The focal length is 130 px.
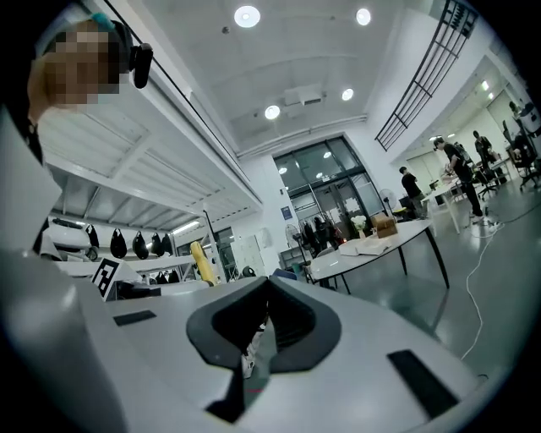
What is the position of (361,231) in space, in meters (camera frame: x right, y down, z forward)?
(1.012, 0.197, 1.237)

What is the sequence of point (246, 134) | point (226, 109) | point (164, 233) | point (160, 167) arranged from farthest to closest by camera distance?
1. point (246, 134)
2. point (226, 109)
3. point (160, 167)
4. point (164, 233)

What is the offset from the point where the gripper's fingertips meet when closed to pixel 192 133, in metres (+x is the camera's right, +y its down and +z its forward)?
(-0.938, -1.028, 1.146)

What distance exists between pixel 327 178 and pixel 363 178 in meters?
1.674

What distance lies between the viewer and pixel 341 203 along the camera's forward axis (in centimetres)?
450.7

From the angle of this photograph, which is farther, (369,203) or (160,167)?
(369,203)

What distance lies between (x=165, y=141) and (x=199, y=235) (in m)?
4.553

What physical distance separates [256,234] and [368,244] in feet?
11.674

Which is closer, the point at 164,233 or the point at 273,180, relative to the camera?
the point at 164,233

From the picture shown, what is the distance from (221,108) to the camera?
342.9 centimetres

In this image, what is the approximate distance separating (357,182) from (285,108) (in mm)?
4020

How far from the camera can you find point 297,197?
4.838m

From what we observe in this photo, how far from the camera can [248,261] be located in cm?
394.4

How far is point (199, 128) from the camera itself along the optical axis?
1.320 meters

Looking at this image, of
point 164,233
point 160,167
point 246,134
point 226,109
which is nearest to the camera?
point 164,233

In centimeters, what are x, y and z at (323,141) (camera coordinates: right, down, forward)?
(244.1, -332.1, 518.1)

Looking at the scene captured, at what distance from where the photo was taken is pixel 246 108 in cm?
378.9

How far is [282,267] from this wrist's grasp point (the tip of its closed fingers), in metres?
4.120

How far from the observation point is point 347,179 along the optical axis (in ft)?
15.190

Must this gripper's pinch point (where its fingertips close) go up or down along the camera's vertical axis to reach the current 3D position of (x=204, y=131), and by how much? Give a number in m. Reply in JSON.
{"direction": "up", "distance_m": 1.122}

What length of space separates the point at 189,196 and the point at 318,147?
17.797 ft

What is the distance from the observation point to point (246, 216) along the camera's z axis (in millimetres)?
4681

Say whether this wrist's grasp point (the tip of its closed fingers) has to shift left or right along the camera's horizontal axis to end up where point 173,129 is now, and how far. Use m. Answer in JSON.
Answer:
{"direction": "left", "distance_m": 0.965}

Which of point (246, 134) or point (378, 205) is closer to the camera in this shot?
point (378, 205)

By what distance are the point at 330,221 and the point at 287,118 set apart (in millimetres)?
4511

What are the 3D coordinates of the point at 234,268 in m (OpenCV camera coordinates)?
(-1.414, 2.171, 4.713)

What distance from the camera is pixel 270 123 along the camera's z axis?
4.764 meters
